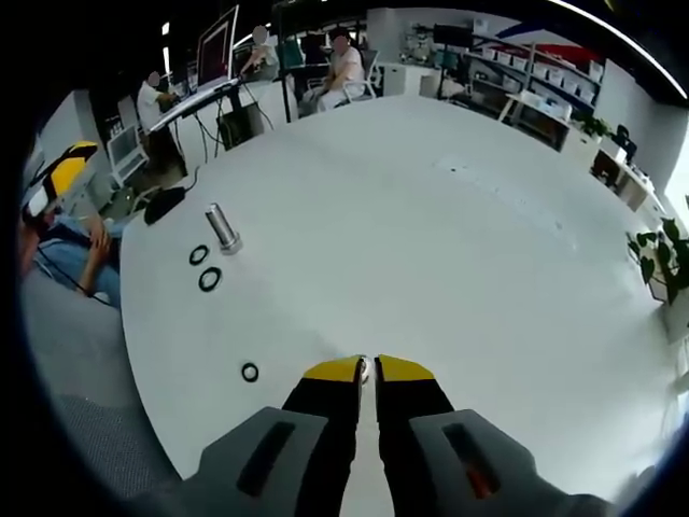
Determine whether point 373,237 is positioned at a distance of less than 0.4 metres from the camera.
A: No
B: Yes
Answer: B
So how far away from us is point 524,205 in this picture?
A: 0.22 metres
B: 0.31 metres
Answer: B
How far from point 373,237 is point 300,324?
A: 0.06 metres
B: 0.13 metres
Answer: B
Does point 342,250 or point 300,324 sit farther from the camera?
A: point 300,324
B: point 342,250
Answer: B
From the camera, how far is point 200,162?
A: 1.44 metres
B: 0.55 metres
C: 0.89 metres
D: 2.34 metres
Answer: A
how much behind point 349,264 is point 254,220
A: 0.03 metres
B: 0.17 metres
C: 0.09 metres
D: 0.05 metres
Answer: D
